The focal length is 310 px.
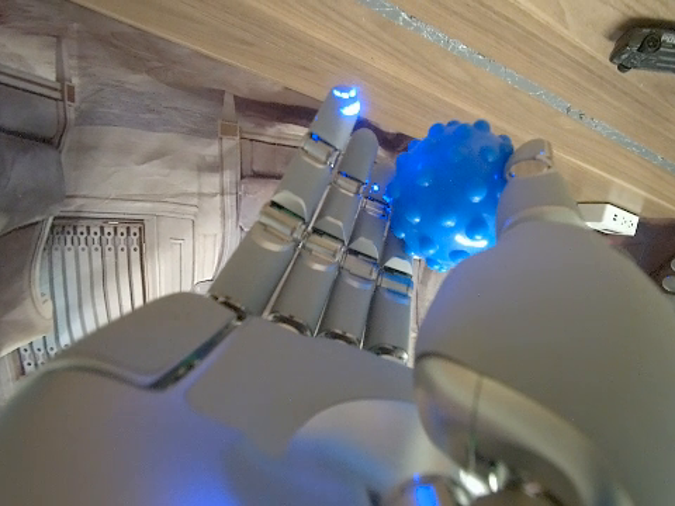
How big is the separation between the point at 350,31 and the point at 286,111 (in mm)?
182

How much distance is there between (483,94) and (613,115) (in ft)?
0.501

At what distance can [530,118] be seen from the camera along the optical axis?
410 millimetres

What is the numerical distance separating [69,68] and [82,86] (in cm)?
2.5

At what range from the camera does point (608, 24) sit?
0.235 m

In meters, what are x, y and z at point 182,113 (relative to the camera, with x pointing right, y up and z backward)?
(-0.209, 0.176, -0.458)

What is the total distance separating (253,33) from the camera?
0.393m

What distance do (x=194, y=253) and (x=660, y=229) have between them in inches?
46.92

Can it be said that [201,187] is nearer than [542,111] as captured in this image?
No

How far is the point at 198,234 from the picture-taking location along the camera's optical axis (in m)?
0.464

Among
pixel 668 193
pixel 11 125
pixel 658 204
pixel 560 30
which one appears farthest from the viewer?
pixel 658 204

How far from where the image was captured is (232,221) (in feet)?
1.573

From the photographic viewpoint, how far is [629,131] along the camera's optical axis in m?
0.373

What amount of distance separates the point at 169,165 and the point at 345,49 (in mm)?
266

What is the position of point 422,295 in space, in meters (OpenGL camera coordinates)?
(0.179, -0.083, -0.636)

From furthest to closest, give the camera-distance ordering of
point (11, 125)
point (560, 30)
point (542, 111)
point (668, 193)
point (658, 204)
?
1. point (658, 204)
2. point (668, 193)
3. point (11, 125)
4. point (542, 111)
5. point (560, 30)

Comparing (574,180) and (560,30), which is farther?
(574,180)

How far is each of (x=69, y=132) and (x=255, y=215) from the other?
233 mm

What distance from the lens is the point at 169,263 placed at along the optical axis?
1.509 feet

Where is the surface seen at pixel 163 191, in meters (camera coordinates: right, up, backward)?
(-0.226, 0.073, -0.440)

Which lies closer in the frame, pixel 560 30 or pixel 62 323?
pixel 560 30

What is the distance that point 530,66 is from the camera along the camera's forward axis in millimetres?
309

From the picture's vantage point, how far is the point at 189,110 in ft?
1.517
